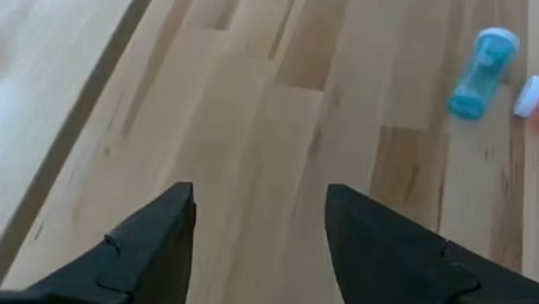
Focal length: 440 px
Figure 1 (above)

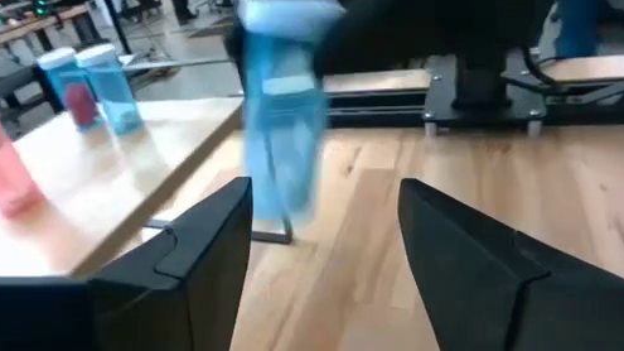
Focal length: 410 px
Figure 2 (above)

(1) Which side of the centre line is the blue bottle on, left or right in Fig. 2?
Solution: left
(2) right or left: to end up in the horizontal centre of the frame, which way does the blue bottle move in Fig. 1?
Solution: left
